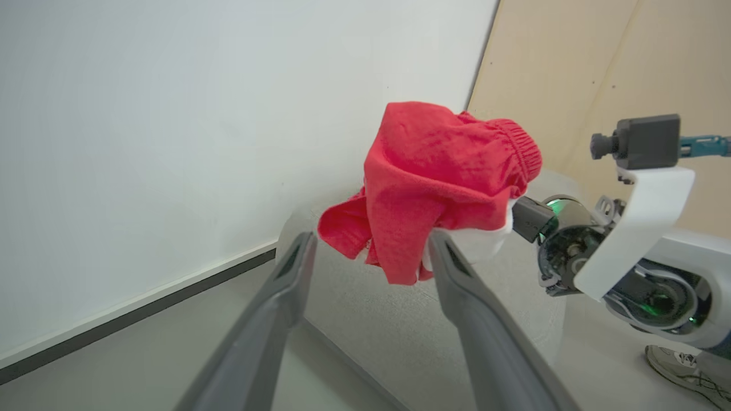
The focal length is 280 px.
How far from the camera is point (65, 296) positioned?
0.516 metres

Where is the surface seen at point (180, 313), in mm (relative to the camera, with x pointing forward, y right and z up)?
(694, -474, -245)

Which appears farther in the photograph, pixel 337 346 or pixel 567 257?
pixel 337 346

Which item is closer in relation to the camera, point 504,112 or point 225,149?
point 225,149

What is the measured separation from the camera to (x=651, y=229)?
0.150 metres

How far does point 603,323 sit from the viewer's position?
2.955 ft

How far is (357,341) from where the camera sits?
523mm

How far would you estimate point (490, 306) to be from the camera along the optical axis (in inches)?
2.81

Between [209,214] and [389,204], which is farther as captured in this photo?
[209,214]

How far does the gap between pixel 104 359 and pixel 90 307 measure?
11.6 centimetres

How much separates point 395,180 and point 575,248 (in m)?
0.141

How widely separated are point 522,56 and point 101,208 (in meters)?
1.652

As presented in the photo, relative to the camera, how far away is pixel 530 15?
3.982 feet

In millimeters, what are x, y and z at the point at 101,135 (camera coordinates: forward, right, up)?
(467, -465, 146)

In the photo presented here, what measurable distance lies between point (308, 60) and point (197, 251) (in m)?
0.573

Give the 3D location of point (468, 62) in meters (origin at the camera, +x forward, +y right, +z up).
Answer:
(1.413, 0.525, 0.803)

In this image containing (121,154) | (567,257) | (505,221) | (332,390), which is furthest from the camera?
(332,390)

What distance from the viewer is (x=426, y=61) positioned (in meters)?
1.126

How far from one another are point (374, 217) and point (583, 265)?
14.7cm

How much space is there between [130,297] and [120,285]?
1.65 inches

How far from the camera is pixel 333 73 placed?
0.799m

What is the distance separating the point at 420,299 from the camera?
443 mm

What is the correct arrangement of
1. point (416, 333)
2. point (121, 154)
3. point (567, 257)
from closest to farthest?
1. point (567, 257)
2. point (416, 333)
3. point (121, 154)
